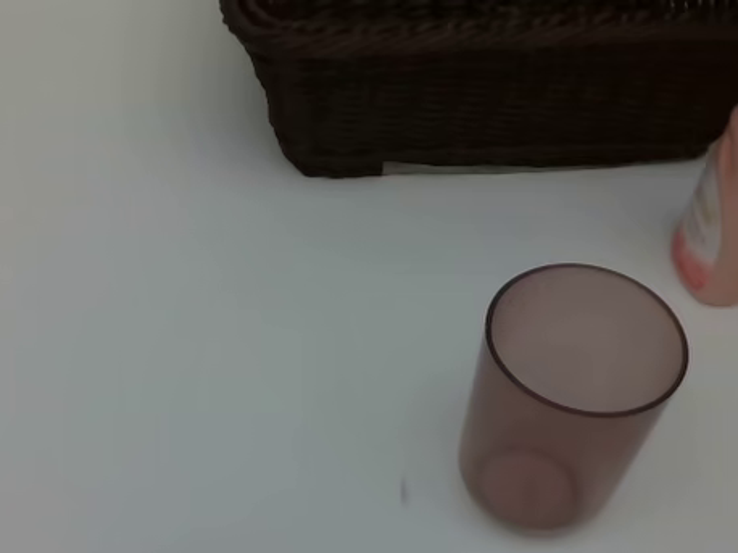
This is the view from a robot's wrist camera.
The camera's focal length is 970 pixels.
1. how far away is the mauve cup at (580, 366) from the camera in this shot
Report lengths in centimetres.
It's roughly 37.7 cm from the lens.
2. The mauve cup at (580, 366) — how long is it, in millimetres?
I'd guess 106 mm.
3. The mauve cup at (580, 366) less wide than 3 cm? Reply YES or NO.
NO
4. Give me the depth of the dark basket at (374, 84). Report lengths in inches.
18.4 in from the camera.
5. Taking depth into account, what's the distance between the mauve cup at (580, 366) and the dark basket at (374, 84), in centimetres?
Somewhere around 18.0 cm.
